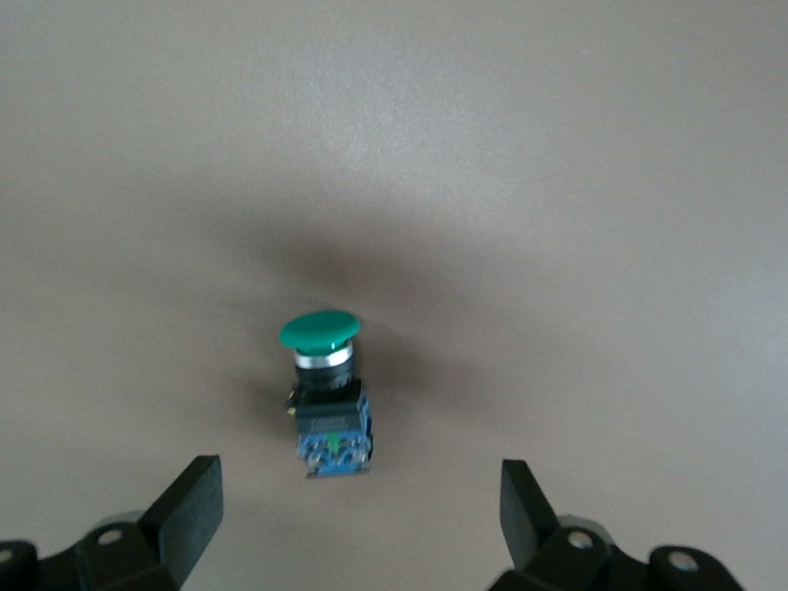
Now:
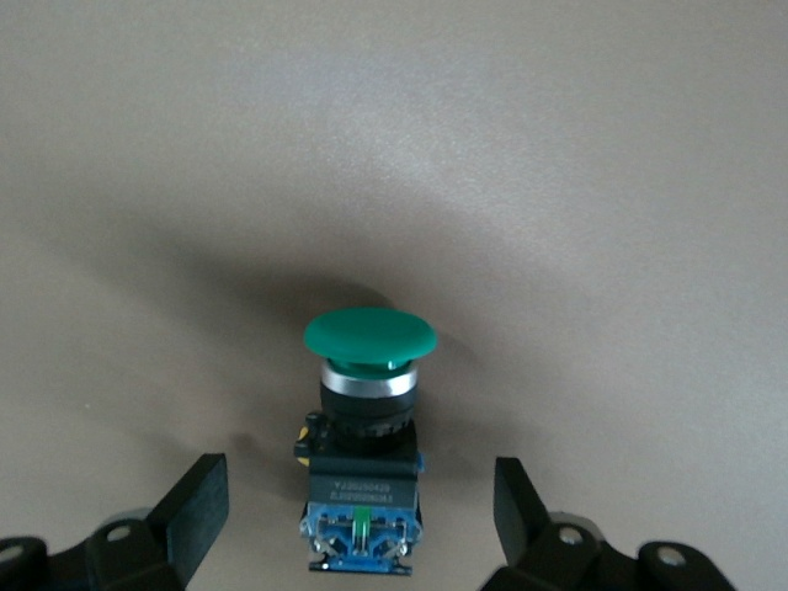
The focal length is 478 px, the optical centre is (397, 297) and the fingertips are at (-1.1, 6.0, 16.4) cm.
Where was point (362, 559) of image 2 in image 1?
[337, 467]
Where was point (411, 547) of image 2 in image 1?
[366, 455]
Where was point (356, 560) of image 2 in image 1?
[334, 468]
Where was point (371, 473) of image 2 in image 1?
[332, 412]
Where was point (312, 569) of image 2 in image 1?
[308, 478]
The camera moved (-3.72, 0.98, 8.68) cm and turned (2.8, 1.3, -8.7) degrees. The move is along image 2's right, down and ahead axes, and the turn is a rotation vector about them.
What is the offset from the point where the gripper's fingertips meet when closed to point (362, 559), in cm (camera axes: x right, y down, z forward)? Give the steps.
In image 1: (337, 467)
Lens distortion: small
Corrected for the turn = (337, 467) rotated by (-2.8, -1.3, 8.7) degrees = (297, 482)
Parallax in y = 482 - 559 = -77 px
Pixels from centre = 482 - 297 = 185 px
Depth = (focal length * move down - pixels from centre * move ahead) / parallax = (478 * 0.98 - 185 * 8.68) / (-77) = (468.44 - 1605.8) / (-77) = -1137.36 / (-77) = 14.8 cm
Right of the camera = (x - centre x) * depth / focal length = (362 - 397) * 14.8 / 478 = -1.1 cm
Down from the camera = (y - centre y) * depth / focal length = (559 - 297) * 14.8 / 478 = 8.1 cm
From the fingertips = (right, down, depth) - fingertips = (-1.1, 8.1, 14.8) - (-1.1, 6.0, 16.4) = (0.0, 2.1, -1.6) cm
Between the fingers? no
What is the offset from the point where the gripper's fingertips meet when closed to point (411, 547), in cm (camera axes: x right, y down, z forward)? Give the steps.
In image 1: (366, 455)
Lens distortion: small
Corrected for the turn = (366, 455) rotated by (-2.8, -1.3, 8.7) degrees = (329, 474)
Parallax in x = 329 - 411 = -82 px
Pixels from centre = 329 - 397 = -68 px
Depth = (focal length * move right - pixels from centre * move ahead) / parallax = (478 * (-3.72) - (-68) * 8.68) / (-82) = (-1778.16 - (-590.24)) / (-82) = -1187.92 / (-82) = 14.5 cm
Right of the camera = (x - centre x) * depth / focal length = (411 - 397) * 14.5 / 478 = 0.4 cm
Down from the camera = (y - centre y) * depth / focal length = (547 - 297) * 14.5 / 478 = 7.6 cm
From the fingertips = (right, down, depth) - fingertips = (0.4, 7.6, 14.5) - (-1.1, 6.0, 16.4) = (1.5, 1.6, -1.9) cm
Between the fingers? maybe
